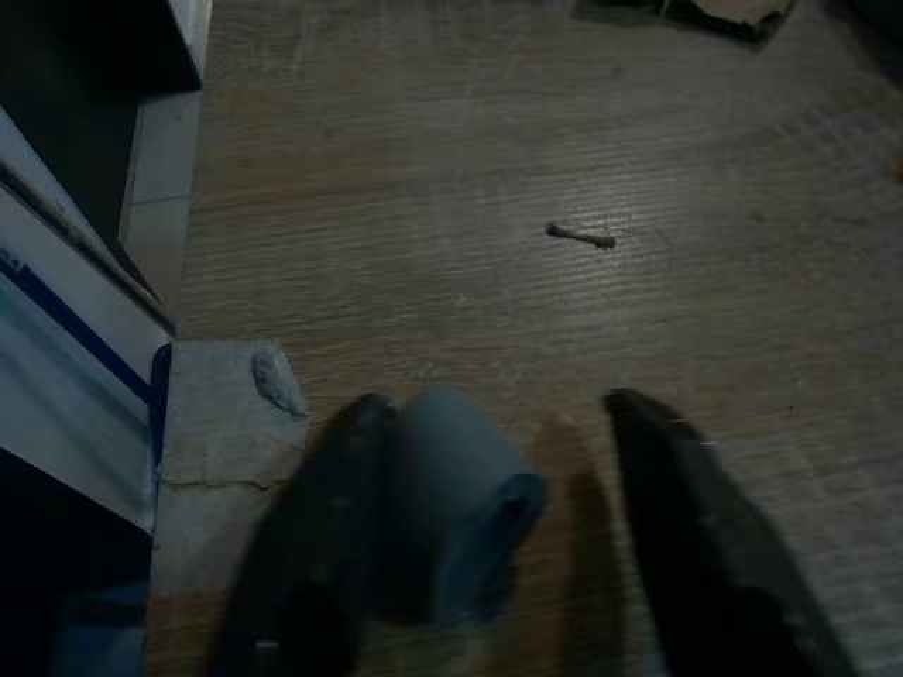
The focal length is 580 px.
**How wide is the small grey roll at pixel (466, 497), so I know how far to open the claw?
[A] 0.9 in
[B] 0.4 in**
[A]

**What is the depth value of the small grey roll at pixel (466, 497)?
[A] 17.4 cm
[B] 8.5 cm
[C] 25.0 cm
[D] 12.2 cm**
[B]

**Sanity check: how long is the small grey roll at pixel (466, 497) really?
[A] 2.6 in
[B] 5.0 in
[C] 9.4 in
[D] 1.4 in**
[D]

